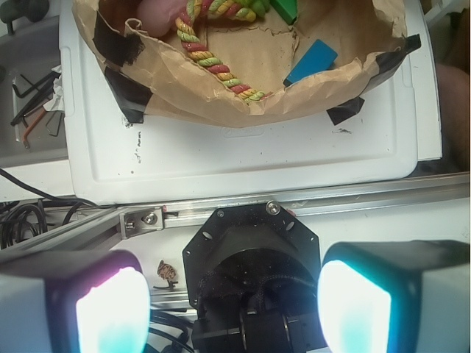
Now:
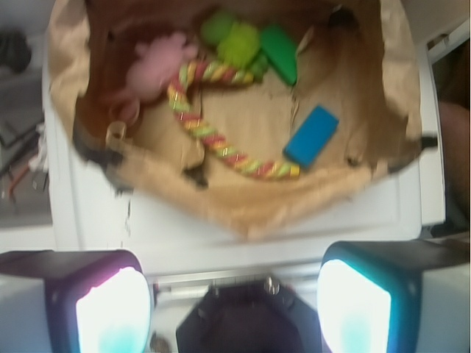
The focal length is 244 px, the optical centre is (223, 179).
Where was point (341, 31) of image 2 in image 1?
out of view
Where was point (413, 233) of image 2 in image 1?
[408, 163]
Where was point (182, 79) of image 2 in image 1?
[189, 11]
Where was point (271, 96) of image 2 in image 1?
[273, 33]
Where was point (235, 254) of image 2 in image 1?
[238, 181]
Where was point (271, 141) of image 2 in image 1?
[273, 75]
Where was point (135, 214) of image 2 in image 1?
[145, 144]
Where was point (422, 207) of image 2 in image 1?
[417, 141]
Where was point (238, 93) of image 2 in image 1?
[242, 30]
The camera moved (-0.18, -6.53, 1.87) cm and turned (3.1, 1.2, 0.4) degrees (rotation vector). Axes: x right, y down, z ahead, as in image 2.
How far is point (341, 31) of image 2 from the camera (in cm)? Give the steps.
Same point in image 1: out of view, so can't triangulate
Depth ≈ 25.3 cm
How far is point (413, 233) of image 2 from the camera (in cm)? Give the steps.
Same point in image 1: (408, 163)
Lens distortion: too large to triangulate
Depth ≈ 26.3 cm
